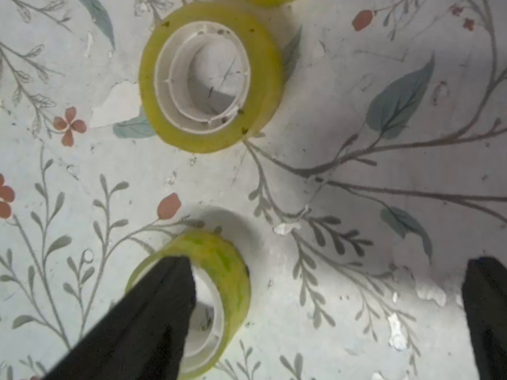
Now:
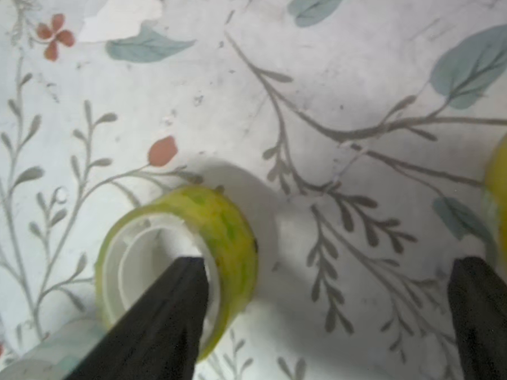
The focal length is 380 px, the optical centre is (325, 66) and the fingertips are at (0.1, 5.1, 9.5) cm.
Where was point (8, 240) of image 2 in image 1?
[46, 301]
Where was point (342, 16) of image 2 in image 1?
[296, 81]
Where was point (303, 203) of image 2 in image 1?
[284, 230]
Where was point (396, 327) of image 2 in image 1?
[366, 314]
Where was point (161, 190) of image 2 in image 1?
[170, 237]
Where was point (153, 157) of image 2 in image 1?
[162, 212]
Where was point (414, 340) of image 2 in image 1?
[381, 321]
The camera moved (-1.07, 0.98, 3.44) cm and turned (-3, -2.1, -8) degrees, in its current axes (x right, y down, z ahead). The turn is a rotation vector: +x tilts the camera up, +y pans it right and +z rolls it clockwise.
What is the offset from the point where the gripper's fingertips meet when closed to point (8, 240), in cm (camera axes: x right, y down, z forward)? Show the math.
Match in image 1: (46, 301)
Lens distortion: small
Without the rotation = (46, 301) rotated by (3, 2.1, 8) degrees = (47, 231)
Shift in x = 47 − 8 = 39 px
Pixels from centre = 47 − 325 = -278 px
Depth = (focal length × move right − pixels from centre × move ahead) ÷ shift = (380 × (-1.07) − (-278) × 3.44) ÷ 39 = (-406.6 − (-956.32)) ÷ 39 = 549.72 ÷ 39 = 14.1 cm
Right of the camera ≈ -11.8 cm
Down from the camera ≈ 6.1 cm
Offset = (right, down, depth) − fingertips = (-11.8, 6.1, 14.1) − (0.1, 5.1, 9.5) = (-11.9, 1.0, 4.6) cm
Between the fingers? no
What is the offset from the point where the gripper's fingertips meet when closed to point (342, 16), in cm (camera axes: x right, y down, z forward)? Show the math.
Match in image 1: (296, 81)
Lens distortion: small, but non-square pixels can throw off triangulation
Depth ≈ 10.9 cm
Right of the camera = (x − centre x) × depth ÷ focal length = (342 − 325) × 10.9 ÷ 380 = 0.5 cm
Down from the camera = (y − centre y) × depth ÷ focal length = (16 − 66) × 10.9 ÷ 380 = -1.4 cm
Offset = (right, down, depth) − fingertips = (0.5, -1.4, 10.9) − (0.1, 5.1, 9.5) = (0.4, -6.5, 1.4) cm
Between the fingers? no
